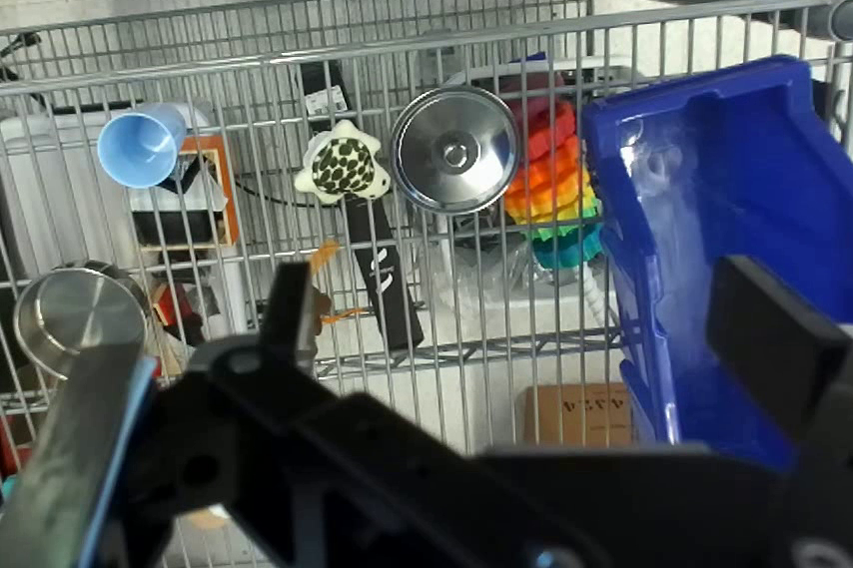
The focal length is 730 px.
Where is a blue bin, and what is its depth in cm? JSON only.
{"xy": [754, 179], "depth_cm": 51.2}
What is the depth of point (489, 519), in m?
0.073
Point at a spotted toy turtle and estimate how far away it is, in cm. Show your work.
Location: (344, 162)
Opposite edges: (334, 125), (345, 198)
Apparent span = √((345 - 334)² + (198 - 125)²) = 74 px
Physical span ≈ 5.3 cm
Distance from the camera = focal length · physical span / apparent span = 730 · 5.3 / 74 = 52.3 cm
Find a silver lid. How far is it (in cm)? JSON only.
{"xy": [456, 148], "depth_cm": 53.2}
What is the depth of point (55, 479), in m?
0.086
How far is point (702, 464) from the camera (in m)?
0.094
